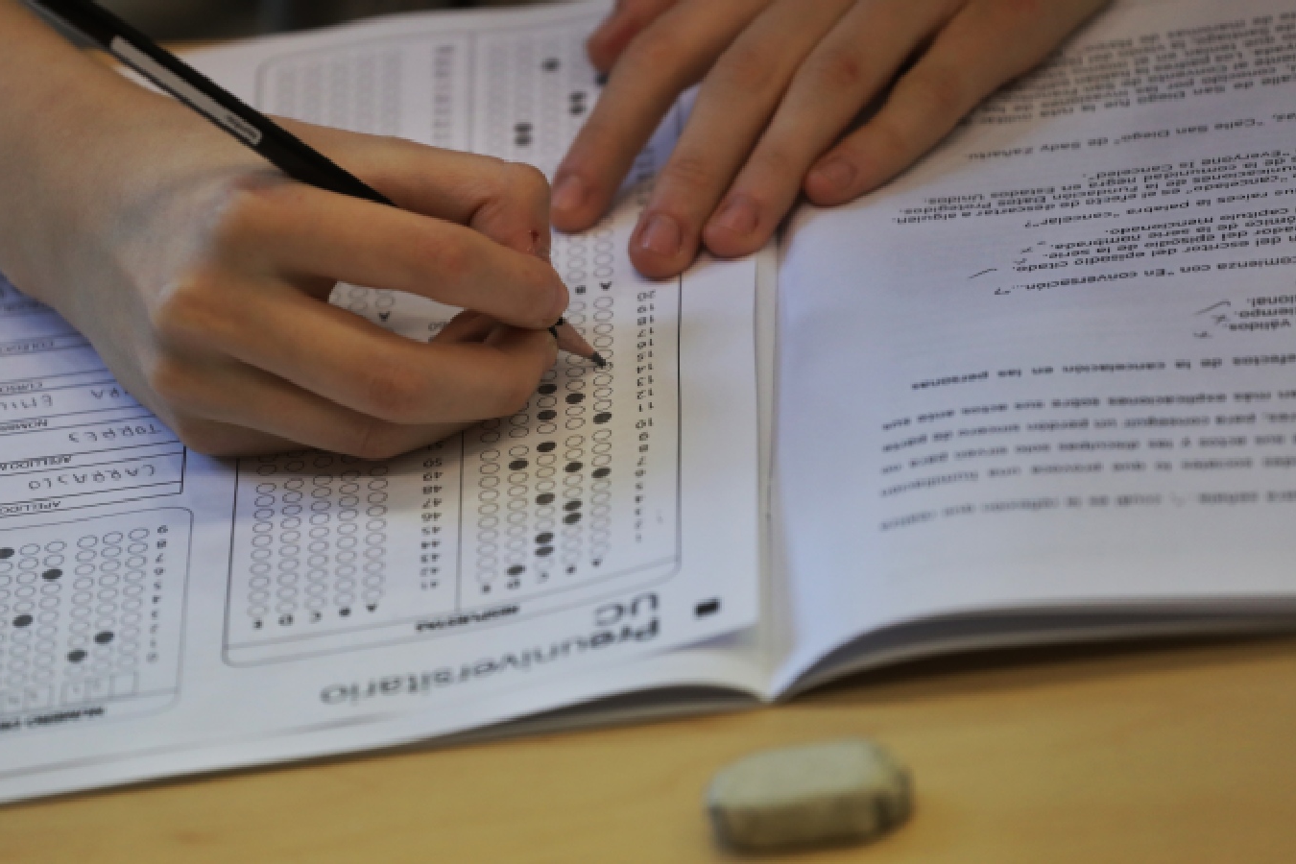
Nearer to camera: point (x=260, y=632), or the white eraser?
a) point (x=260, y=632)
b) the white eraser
b
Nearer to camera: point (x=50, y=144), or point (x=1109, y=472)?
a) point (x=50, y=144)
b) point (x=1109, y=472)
b
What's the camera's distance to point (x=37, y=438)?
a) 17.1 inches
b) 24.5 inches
a
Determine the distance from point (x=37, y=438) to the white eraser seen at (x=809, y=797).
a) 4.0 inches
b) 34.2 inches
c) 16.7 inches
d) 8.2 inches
d
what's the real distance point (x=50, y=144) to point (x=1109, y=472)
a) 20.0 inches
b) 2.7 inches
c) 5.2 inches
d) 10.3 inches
d
